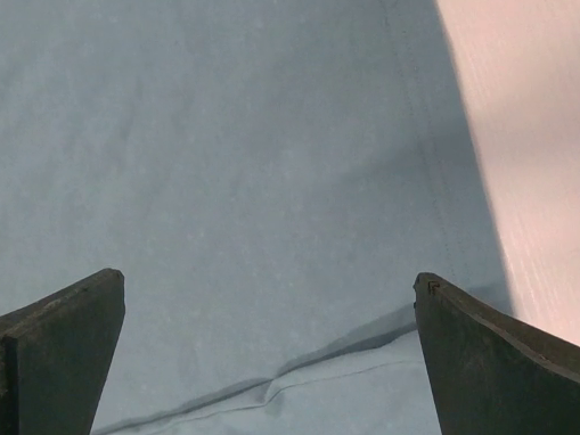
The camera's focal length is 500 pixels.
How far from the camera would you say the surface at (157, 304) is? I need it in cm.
roughly 28.1 centimetres

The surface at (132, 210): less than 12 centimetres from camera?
no

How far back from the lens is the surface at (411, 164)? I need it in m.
roughly 0.238 metres

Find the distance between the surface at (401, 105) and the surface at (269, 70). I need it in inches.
roughly 2.6 inches

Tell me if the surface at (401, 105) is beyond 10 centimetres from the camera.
yes

